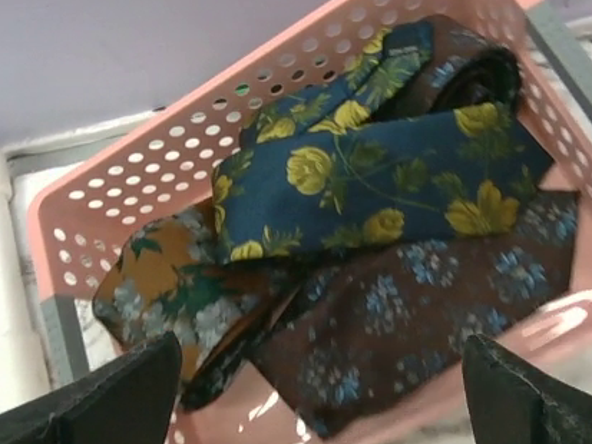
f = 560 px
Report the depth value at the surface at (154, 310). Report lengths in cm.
29.4 cm.
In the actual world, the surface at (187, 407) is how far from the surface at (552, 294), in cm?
21.4 cm.
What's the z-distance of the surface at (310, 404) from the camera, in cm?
30.0 cm.
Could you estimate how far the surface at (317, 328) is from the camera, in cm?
30.4 cm.
